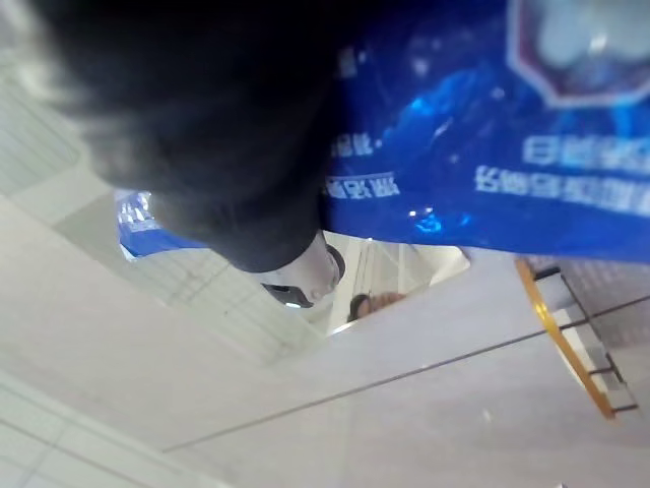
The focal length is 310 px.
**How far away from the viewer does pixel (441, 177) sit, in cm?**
6.5 cm.

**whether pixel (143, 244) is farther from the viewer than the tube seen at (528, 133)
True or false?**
True.

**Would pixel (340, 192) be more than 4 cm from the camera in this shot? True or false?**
True.

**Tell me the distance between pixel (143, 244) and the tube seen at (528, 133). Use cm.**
14.9 cm.

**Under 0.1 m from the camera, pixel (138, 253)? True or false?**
False.

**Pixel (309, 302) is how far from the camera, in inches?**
4.6 in.

